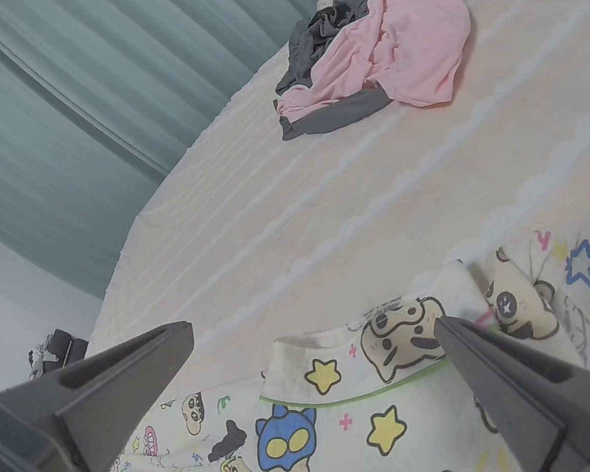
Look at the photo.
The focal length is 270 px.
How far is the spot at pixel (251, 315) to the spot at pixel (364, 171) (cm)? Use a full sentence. The spot at pixel (251, 315) and the spot at pixel (364, 171) sit about 16.9cm from each other.
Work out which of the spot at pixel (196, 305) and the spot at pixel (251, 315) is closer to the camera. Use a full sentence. When the spot at pixel (196, 305) and the spot at pixel (251, 315) are compared by distance to the camera, the closer is the spot at pixel (251, 315).
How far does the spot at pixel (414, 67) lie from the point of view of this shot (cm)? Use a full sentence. The spot at pixel (414, 67) appears at a camera distance of 20.0cm.
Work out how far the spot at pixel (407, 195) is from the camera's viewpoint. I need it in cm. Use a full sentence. The camera sees the spot at pixel (407, 195) at a depth of 18.5cm.
